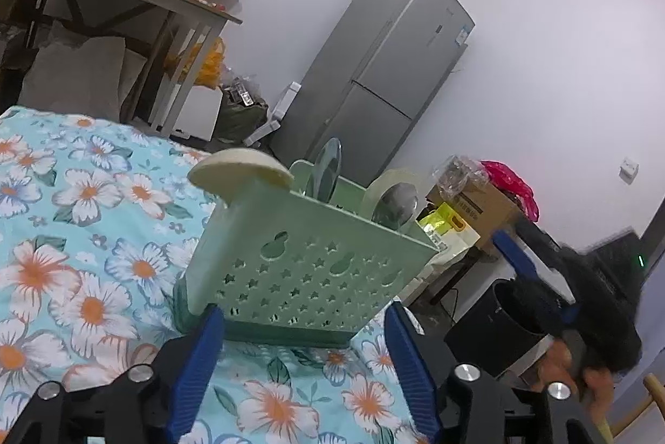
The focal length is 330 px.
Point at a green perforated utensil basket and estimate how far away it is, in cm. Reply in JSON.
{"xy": [295, 270], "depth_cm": 23.2}
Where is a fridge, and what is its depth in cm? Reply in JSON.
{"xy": [385, 60], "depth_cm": 176.4}
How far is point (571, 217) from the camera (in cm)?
130.4
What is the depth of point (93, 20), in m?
1.263
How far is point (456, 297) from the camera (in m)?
1.745
